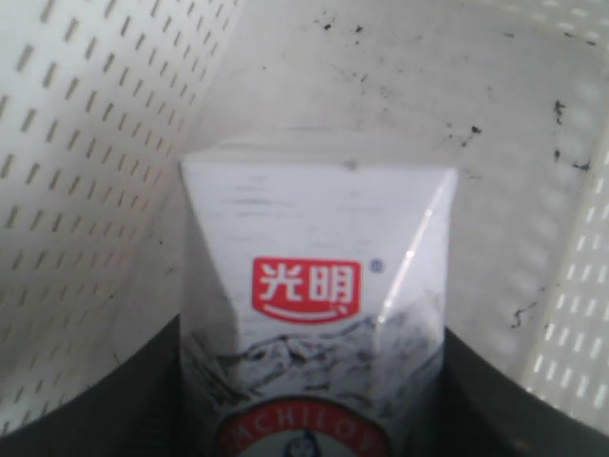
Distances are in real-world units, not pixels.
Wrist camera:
As the crow flies, point (303, 411) to point (465, 144) is 112 millimetres.
Measured from the camera, point (105, 132) is 118 millimetres away.
From point (597, 21) to point (311, 126) it is 91 millimetres.
The camera depth at point (311, 126) is 158 millimetres.
The Euclidean distance from point (105, 132) to point (241, 374) measures 76 millimetres.
The camera's distance to point (303, 411) comes out to 68 millimetres.
Point (241, 374) lies at roughly 70 millimetres from the camera.
